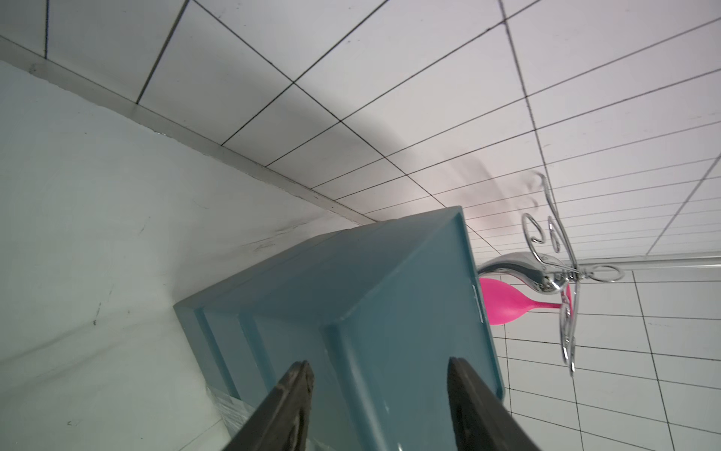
How far from the camera would you say the point at <321, 93> is?
[1] 348 mm
[2] 240 mm
[2] 240 mm

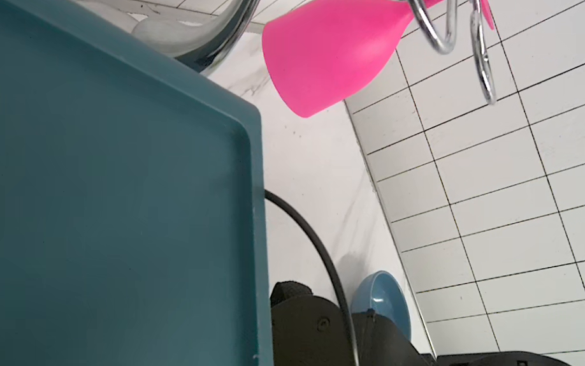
How far from the camera would you say the point at <346, 108> is?
[1] 434 mm
[2] 811 mm
[3] 232 mm
[2] 811 mm

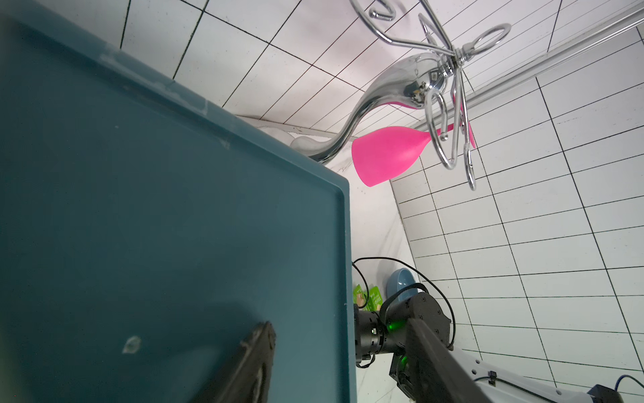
How far from the camera would you say the point at <210, 269> is?
[1] 170 mm
[2] 91 mm
[2] 91 mm

